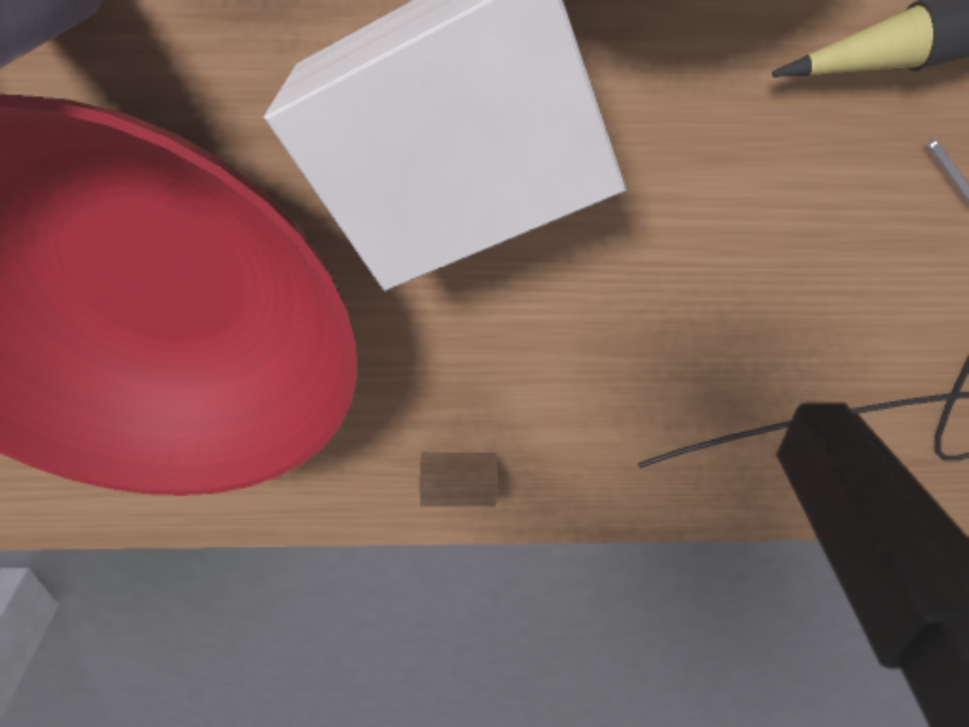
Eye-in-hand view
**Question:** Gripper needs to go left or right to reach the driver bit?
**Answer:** right

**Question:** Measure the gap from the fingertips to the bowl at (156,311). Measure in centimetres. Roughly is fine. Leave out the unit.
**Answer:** 20

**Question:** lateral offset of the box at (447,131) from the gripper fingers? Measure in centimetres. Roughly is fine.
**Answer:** right 1

